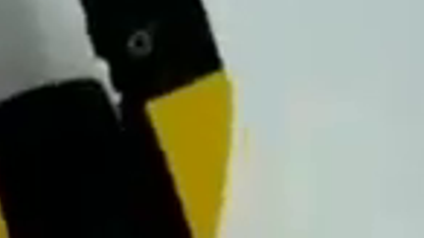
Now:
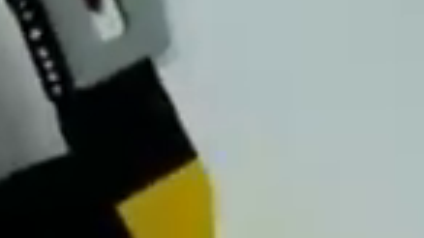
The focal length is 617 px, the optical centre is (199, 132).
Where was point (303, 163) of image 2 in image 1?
[308, 118]
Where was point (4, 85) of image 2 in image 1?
[29, 10]
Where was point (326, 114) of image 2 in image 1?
[334, 77]
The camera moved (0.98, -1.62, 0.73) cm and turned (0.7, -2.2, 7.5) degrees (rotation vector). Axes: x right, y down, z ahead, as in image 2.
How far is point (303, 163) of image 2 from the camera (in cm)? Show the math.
In image 1: (308, 118)
Lens distortion: small
With the camera's turn undone = (308, 118) rotated by (-0.7, 2.2, -7.5) degrees = (330, 110)
Shift in y = 110 - 163 = -53 px
Pixels from centre = 110 - 132 = -22 px
Depth = (focal length * move down - pixels from centre * move ahead) / shift = (617 * (-1.62) - (-22) * 0.73) / (-53) = (-999.54 - (-16.06)) / (-53) = -983.48 / (-53) = 18.6 cm
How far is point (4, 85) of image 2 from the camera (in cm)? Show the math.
In image 1: (29, 10)
Lens distortion: too large to triangulate
Depth ≈ 19.4 cm
